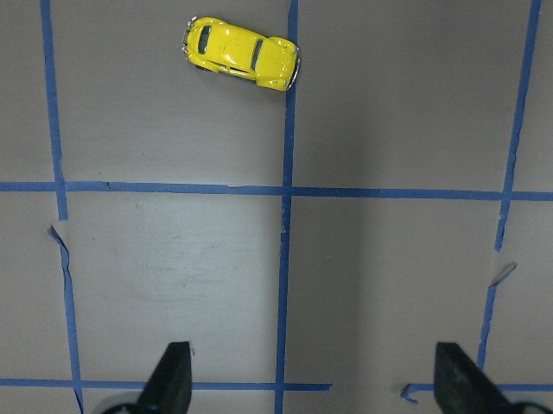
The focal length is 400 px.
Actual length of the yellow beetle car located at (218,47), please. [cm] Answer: 11.5 centimetres.
